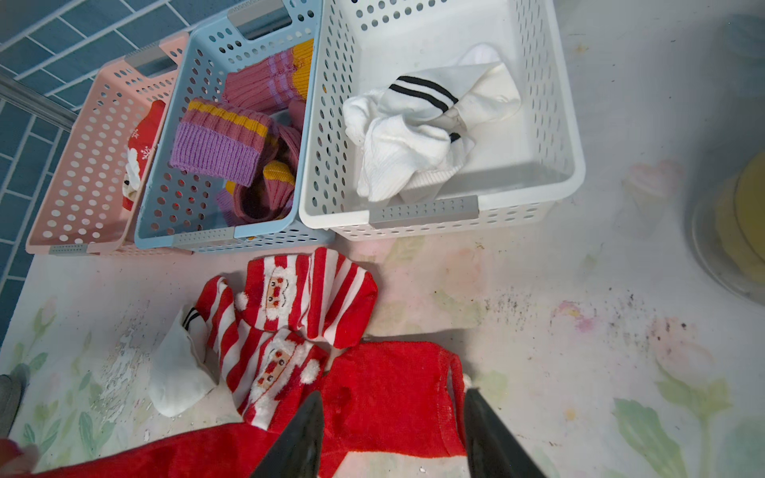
which one's farther from the fingertips, the white sock at column 181, row 382 or the white basket at column 386, row 38? Answer: the white basket
Which of these two is closer to the gripper's fingertips: the plain red fabric sock at column 391, row 409 or the blue basket at column 181, row 220? Answer: the plain red fabric sock
